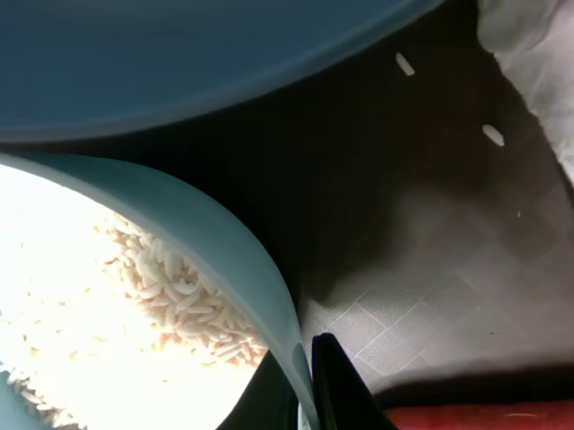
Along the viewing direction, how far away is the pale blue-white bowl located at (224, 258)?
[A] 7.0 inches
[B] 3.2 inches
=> [B] 3.2 inches
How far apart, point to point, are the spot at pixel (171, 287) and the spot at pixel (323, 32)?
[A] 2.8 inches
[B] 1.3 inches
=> [A] 2.8 inches
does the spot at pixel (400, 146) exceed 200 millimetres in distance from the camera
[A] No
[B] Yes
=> [A] No
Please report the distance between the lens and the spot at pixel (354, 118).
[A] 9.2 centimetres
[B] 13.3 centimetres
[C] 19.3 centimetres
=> [A] 9.2 centimetres
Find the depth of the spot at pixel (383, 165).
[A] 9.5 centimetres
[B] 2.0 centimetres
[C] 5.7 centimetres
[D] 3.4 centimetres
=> [A] 9.5 centimetres
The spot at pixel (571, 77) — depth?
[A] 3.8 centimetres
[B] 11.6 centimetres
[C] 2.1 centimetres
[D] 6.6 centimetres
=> [D] 6.6 centimetres
